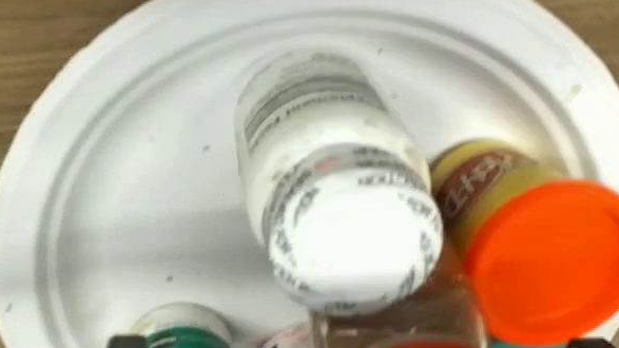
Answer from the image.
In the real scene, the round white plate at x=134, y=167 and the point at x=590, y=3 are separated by 5.8 inches, point to point.
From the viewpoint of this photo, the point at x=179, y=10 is 8.4 inches away.
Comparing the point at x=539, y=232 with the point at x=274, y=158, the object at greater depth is the point at x=539, y=232.
